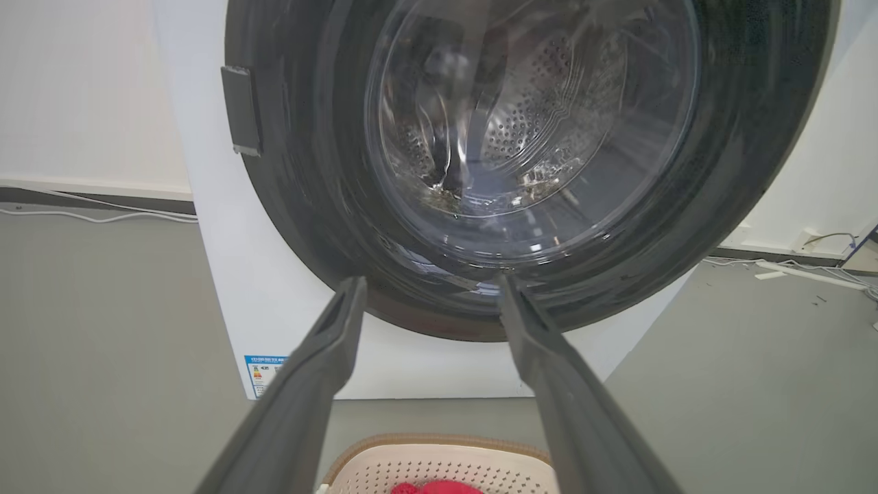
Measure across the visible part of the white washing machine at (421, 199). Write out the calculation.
Real size ≈ 53.1 cm
Opposite edges: (194, 199), (757, 199)
Size in the image = 757 - 194 = 563 px
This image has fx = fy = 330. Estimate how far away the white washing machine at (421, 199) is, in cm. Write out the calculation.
Depth = focal length × real size / size in the image = 330 × 53.1 / 563 = 31.1 cm
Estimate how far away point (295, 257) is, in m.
0.336
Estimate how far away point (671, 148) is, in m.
0.317
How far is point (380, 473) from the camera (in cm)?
35.2
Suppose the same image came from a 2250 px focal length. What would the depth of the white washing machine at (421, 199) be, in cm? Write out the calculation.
Depth = focal length × real size / size in the image = 2250 × 53.1 / 563 = 212.2 cm
